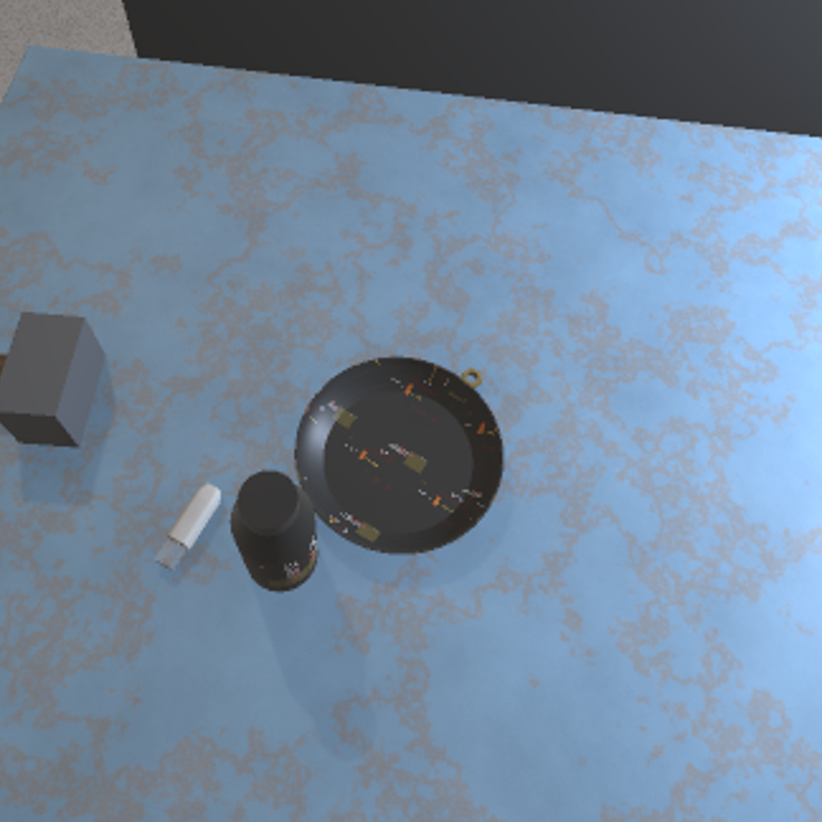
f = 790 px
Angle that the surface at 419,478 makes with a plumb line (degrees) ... 90 deg
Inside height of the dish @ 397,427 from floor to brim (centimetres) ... 1.8 cm
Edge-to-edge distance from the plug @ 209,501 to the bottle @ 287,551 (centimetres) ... 2.8 cm
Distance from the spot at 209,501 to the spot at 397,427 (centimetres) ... 13.1 cm
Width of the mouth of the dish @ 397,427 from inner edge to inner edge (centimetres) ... 13.2 cm
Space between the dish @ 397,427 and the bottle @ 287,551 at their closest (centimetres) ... 0.7 cm
